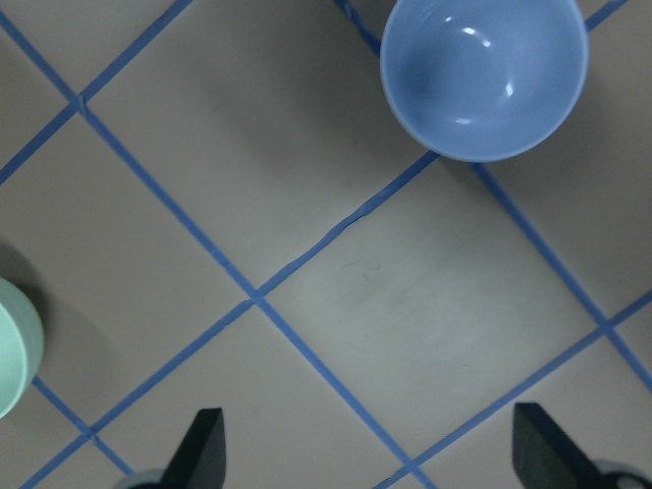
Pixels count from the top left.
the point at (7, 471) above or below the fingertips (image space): below
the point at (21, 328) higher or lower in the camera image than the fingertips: higher
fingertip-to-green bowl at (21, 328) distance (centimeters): 36
